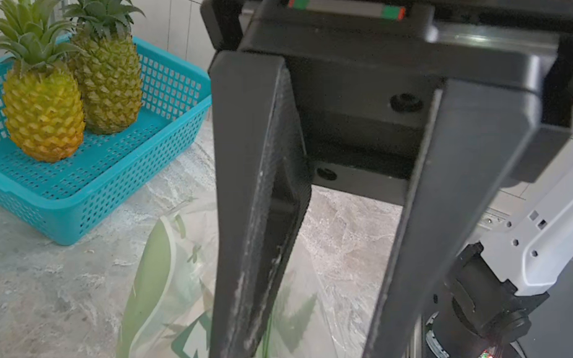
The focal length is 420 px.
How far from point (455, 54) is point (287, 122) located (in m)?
0.045

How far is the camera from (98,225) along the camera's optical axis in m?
0.518

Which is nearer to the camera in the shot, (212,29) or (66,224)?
(212,29)

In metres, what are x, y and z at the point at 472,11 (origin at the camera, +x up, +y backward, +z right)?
(0.039, -0.106, 0.046)

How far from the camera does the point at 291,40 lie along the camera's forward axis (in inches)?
4.48

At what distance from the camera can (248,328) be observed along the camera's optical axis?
0.356 ft

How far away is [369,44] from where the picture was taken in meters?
0.107

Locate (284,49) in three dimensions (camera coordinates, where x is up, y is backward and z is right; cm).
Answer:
(3.3, -11.3, -0.1)

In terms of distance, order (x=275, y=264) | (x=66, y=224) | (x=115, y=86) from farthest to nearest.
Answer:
(x=115, y=86) > (x=66, y=224) > (x=275, y=264)

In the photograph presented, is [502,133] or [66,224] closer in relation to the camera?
[502,133]

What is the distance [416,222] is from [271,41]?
59mm

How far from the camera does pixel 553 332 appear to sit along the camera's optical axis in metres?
0.596

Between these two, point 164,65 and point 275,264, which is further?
point 164,65

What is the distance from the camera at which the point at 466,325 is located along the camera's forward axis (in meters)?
0.468

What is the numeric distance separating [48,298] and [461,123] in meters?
0.470

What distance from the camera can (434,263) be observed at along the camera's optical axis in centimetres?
9.7

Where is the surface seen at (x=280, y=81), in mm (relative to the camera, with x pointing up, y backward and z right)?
(24, -111, -2)

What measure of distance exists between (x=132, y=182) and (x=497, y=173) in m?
0.508

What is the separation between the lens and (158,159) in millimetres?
568

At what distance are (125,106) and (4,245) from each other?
0.241 metres

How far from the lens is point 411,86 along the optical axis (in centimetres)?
10.4

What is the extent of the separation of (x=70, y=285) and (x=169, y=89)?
33.9 cm

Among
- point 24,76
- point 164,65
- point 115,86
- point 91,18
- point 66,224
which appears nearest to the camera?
point 66,224
